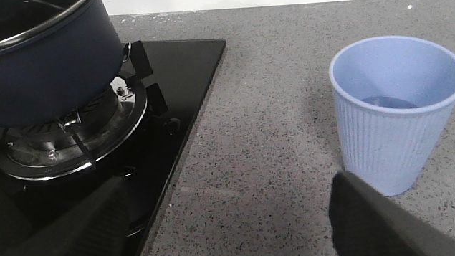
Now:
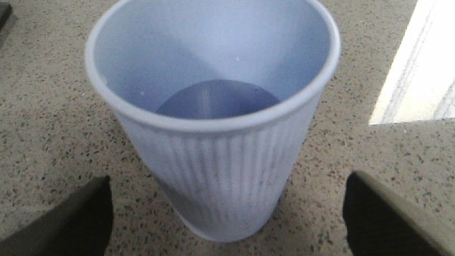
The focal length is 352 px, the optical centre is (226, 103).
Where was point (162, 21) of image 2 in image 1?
[357, 61]
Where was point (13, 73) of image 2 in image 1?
[233, 84]
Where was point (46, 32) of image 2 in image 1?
[249, 59]
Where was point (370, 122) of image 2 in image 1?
out of view
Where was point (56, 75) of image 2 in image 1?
[260, 87]
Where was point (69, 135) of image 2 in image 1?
[273, 124]
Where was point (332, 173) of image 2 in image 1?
out of view
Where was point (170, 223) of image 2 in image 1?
hidden
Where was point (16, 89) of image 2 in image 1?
[237, 94]
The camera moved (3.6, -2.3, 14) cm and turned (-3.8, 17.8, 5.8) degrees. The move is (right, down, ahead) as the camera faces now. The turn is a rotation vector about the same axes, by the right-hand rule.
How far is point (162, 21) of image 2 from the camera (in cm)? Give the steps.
Same point in image 1: (357, 61)
Lens distortion: small
Corrected for the turn = (357, 61) rotated by (3.8, -17.8, -5.8) degrees = (237, 33)
Parallax in x = 237 - 162 = 75 px
Pixels from centre = 237 - 226 = 11 px
Depth = (focal length * move right - pixels from centre * move ahead) / parallax = (352 * 3.6 - 11 * 14) / 75 = (1267.2 - 154) / 75 = 1113.2 / 75 = 14.8 cm
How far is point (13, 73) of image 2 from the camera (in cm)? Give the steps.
Same point in image 1: (233, 84)
Lens distortion: small
Corrected for the turn = (233, 84) rotated by (3.8, -17.8, -5.8) degrees = (117, 64)
Parallax in x = 117 - 13 = 104 px
Pixels from centre = 117 - 226 = -109 px
Depth = (focal length * move right - pixels from centre * move ahead) / parallax = (352 * 3.6 - (-109) * 14) / 104 = (1267.2 - (-1526)) / 104 = 2793.2 / 104 = 26.9 cm
